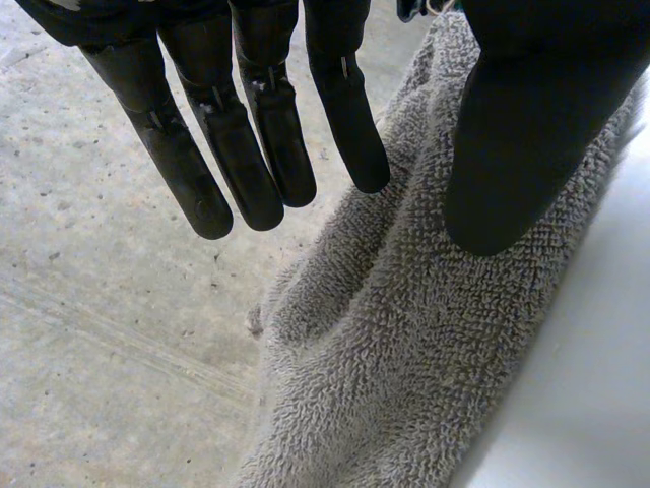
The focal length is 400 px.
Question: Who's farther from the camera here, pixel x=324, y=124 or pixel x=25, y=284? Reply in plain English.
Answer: Of pixel x=324, y=124 and pixel x=25, y=284, the one sitting further away is pixel x=324, y=124.

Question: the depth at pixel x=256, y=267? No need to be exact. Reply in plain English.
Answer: From the viewpoint of this photo, pixel x=256, y=267 is 51 centimetres away.

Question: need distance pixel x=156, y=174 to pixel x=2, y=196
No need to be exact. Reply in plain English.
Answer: Between pixel x=156, y=174 and pixel x=2, y=196, the distance is 17 centimetres.

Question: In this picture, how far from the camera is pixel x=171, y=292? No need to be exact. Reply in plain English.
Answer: Seen from the camera, pixel x=171, y=292 lies at a depth of 46 centimetres.

